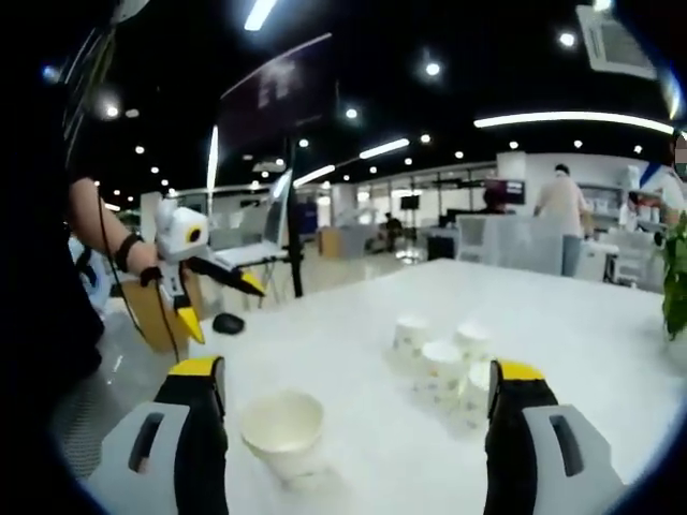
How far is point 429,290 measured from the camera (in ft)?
2.349

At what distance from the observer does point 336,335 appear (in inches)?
18.17

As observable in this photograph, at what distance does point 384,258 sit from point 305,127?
503.1 cm

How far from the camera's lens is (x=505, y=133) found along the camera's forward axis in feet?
11.114

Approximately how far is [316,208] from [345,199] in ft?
2.621

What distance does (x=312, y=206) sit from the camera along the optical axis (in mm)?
5784

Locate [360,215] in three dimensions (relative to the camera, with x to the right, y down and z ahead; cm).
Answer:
(12.0, -118.3, 570.9)

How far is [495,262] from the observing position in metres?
0.978

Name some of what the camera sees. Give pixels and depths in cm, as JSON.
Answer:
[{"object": "upright cup", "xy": [282, 429], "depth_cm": 12.3}]

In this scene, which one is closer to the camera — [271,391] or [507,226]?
[271,391]

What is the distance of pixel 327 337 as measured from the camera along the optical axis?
0.452 m

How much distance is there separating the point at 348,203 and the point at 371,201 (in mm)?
622

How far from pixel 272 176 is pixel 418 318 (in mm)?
6288

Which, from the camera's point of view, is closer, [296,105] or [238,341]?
[238,341]

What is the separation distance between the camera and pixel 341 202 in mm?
5830

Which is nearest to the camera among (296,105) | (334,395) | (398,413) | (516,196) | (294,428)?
(294,428)

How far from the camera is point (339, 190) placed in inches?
227.86

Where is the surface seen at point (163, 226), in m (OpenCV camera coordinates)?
(-0.251, -0.046, 0.217)
